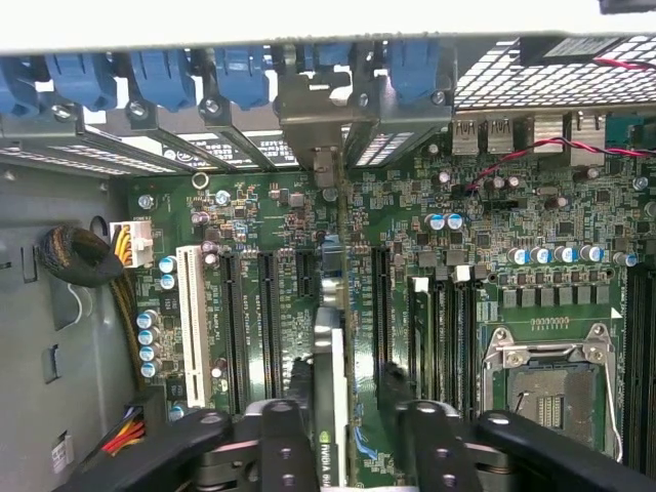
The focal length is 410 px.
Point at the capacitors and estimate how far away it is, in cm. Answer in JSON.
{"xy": [439, 220], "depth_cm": 21.6}
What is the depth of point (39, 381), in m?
0.158
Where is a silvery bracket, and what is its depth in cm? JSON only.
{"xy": [312, 128], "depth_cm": 11.6}
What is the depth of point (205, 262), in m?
0.218
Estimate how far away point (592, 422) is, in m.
0.230
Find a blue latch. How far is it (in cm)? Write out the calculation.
Position in the image: (242, 77)
Edges: (218, 79), (266, 75)
Size in pixels = sqrt((266 - 218)^2 + (79 - 75)^2) = 48 px
Physical size ≈ 1.2 cm
Depth = focal length * physical size / size in pixels = 410 * 1.2 / 48 = 10.2 cm
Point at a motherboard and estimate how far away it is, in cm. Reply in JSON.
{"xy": [513, 206], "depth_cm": 21.4}
